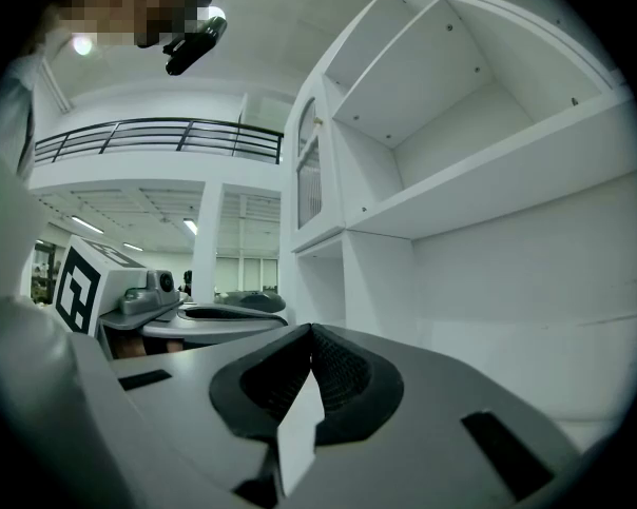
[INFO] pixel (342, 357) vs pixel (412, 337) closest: pixel (342, 357)
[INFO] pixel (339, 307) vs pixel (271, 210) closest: pixel (339, 307)
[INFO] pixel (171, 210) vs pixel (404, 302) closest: pixel (404, 302)
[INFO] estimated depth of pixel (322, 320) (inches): 20.9
